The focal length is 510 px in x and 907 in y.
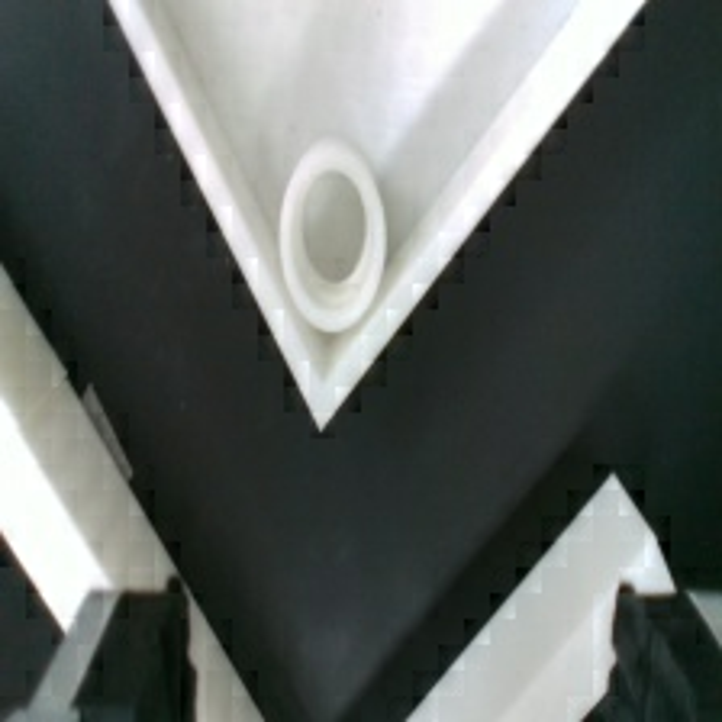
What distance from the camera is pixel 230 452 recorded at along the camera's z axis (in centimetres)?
19.8

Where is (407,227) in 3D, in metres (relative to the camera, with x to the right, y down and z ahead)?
(0.015, -0.026, 0.186)

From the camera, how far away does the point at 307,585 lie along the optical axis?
0.686 feet

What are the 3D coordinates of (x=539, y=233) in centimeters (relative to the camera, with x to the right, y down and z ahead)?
(6.4, -2.5, 18.9)

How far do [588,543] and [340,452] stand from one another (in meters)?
0.097

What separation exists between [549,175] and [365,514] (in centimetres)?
10.1

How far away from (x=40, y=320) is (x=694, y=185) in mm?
241

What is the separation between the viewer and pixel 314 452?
0.200 meters

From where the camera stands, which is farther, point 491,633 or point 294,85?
point 491,633

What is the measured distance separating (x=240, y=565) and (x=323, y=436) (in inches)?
1.82

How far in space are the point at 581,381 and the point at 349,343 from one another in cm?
9.2

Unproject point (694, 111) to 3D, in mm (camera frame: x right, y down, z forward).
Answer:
(118, -49, 183)

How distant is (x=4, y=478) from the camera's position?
16.6 cm

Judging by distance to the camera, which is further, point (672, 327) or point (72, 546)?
point (672, 327)

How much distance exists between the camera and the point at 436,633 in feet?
0.705

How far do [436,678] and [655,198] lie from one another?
13.7 centimetres

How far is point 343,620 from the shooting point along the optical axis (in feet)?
0.696

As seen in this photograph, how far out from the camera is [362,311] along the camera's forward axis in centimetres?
17.9

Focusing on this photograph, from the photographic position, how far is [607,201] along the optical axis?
0.616 ft

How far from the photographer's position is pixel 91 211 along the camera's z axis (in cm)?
18.1
